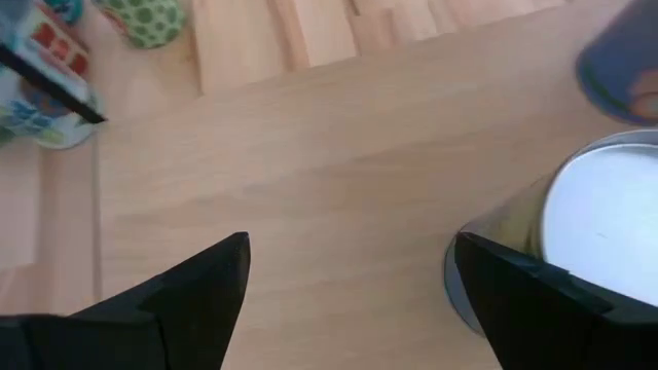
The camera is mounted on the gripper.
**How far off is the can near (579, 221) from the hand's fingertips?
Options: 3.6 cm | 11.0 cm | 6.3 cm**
6.3 cm

